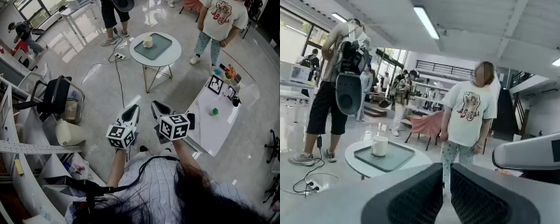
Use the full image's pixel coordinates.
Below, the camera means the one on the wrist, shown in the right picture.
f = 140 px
> Next: the cup at (379, 146) or the spot at pixel (358, 57), which is closer to the camera?
the cup at (379, 146)
> Next: the spot at pixel (522, 30) or the spot at pixel (348, 112), which is closer to the camera?
the spot at pixel (348, 112)
> Next: the spot at pixel (349, 76) or the spot at pixel (340, 4), which is closer to the camera?
the spot at pixel (349, 76)
> Next: the spot at pixel (537, 34) or the spot at pixel (351, 71), which is closer to the camera?
the spot at pixel (351, 71)
> The cup at (379, 146) is how far from the spot at pixel (340, 4) (m)?
3.67 metres
> distance from the spot at pixel (348, 112) to the spot at pixel (351, 71) (m)?
0.44 metres
